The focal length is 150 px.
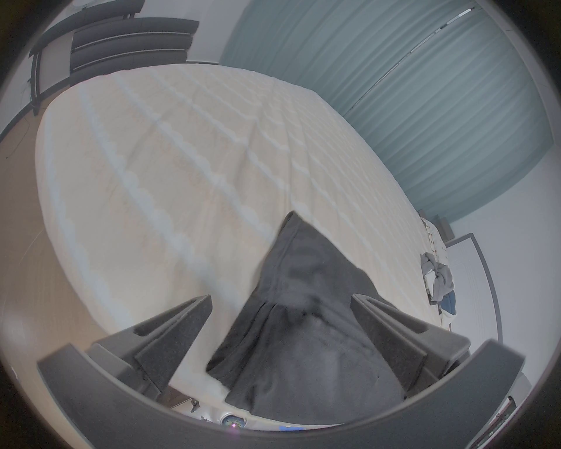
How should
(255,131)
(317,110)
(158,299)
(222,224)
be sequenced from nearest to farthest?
(158,299) < (222,224) < (255,131) < (317,110)

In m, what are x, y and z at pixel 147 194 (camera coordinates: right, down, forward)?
(-0.121, -0.028, 0.111)

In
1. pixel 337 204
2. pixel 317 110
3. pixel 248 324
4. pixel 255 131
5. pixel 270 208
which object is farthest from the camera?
pixel 317 110

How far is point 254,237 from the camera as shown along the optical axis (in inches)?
6.13

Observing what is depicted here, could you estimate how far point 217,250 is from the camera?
12.9 cm

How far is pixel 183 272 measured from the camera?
0.107m

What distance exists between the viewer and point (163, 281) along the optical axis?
0.313 feet

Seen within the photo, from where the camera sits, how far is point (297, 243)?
16.3 cm

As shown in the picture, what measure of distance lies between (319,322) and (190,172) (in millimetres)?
209

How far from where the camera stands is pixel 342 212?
10.87 inches

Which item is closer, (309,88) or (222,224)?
(222,224)

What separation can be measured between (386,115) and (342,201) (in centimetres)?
141.7

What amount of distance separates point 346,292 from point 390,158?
5.292ft

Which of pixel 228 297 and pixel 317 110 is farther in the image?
pixel 317 110

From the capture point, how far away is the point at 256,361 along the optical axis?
9.5 cm

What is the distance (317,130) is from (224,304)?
1.676ft

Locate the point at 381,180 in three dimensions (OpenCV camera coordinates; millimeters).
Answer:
(501, -216, 640)

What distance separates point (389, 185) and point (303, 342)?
2.971 ft

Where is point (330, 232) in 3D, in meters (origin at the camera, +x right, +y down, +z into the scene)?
(0.080, 0.012, 0.230)

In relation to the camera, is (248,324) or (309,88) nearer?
(248,324)

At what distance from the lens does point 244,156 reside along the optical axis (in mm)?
197

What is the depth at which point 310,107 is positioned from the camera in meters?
0.556

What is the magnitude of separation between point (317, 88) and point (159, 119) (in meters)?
1.573
